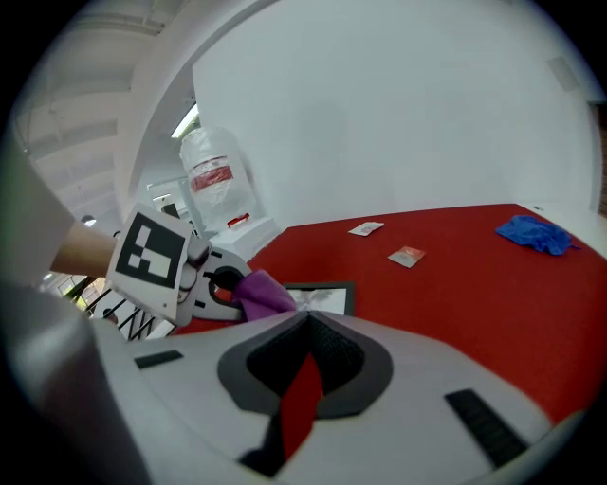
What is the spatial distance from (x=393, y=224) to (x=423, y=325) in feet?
1.26

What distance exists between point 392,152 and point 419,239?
0.35 m

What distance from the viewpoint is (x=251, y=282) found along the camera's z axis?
17.9 cm

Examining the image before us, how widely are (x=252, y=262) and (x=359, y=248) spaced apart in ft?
1.16

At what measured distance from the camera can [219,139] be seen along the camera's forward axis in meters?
0.47

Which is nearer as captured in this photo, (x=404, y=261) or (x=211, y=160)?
(x=404, y=261)

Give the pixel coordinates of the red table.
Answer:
[456,276]

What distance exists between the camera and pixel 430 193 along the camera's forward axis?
45.3cm

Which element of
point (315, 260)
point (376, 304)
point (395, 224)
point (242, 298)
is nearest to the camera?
point (242, 298)

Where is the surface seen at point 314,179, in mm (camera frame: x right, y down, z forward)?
(40, -272, 603)

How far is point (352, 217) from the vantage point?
61.8 centimetres

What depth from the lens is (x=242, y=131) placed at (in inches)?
23.67

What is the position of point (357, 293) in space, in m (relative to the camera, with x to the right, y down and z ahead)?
(0.095, 0.096, 0.247)

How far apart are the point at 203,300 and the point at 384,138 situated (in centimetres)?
68.6

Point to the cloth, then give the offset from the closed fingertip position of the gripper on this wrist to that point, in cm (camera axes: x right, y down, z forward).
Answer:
(262,292), offset (-4.8, 1.3, 6.8)

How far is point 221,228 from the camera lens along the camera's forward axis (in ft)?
1.89

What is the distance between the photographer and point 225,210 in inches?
21.33

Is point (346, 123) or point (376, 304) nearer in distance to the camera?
point (376, 304)

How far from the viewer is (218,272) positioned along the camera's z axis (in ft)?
0.53
